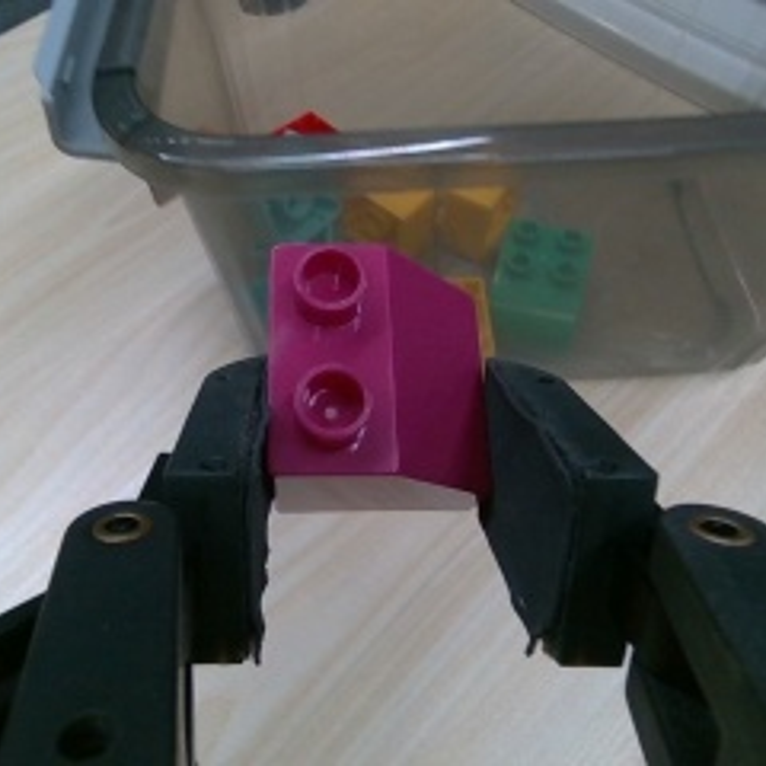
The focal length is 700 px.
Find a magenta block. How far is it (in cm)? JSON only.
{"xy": [371, 349], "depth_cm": 8.8}
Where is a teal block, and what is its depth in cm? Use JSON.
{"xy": [537, 288], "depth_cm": 19.9}
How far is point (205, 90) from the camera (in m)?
0.231
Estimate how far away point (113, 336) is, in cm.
28.2
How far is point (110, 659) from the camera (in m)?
0.054
